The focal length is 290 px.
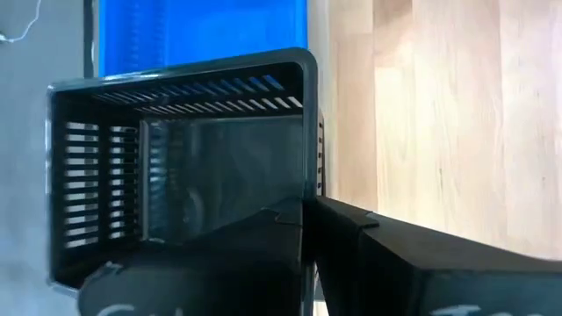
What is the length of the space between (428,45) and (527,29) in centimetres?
10.7

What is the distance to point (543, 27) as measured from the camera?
0.334 meters

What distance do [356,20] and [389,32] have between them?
0.052 meters

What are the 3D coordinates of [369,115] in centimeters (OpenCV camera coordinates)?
(11.6, -6.2, 38.7)

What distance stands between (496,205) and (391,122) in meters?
0.156

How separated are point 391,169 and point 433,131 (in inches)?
2.80

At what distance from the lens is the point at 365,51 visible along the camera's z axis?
398 mm

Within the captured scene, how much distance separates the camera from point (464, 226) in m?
0.336

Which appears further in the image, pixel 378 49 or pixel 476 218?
pixel 378 49

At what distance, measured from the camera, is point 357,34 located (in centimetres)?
40.4

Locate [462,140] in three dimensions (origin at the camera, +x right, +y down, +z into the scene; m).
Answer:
(0.220, -0.025, 0.347)

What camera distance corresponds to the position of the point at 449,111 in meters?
0.356

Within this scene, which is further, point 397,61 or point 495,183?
point 397,61

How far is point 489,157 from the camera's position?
1.103ft

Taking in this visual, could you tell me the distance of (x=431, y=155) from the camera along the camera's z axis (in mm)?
356

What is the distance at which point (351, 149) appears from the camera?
1.277 feet

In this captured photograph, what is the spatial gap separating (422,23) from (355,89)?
0.405 ft

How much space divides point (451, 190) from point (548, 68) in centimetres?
17.8

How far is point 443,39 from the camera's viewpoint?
368mm

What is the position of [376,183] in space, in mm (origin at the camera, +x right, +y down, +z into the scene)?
(122, 30, 374)
